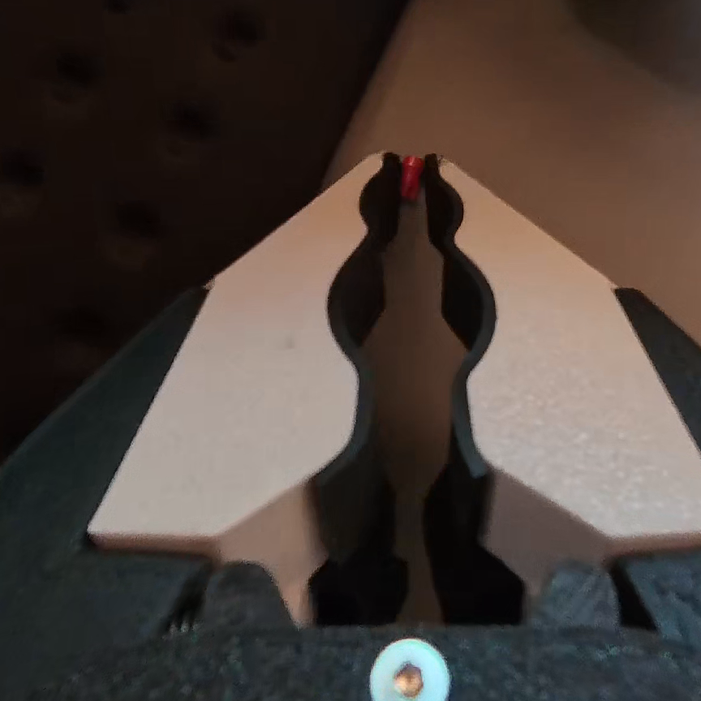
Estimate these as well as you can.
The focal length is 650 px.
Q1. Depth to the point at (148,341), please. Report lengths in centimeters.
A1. About 9.1 cm.

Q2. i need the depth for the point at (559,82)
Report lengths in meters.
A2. 0.149 m.

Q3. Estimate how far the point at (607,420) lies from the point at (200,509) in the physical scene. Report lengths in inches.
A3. approx 1.8 in

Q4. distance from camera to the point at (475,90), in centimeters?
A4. Roughly 14.8 cm.

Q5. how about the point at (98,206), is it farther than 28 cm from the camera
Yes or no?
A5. No

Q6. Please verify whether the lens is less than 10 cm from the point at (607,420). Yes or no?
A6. Yes

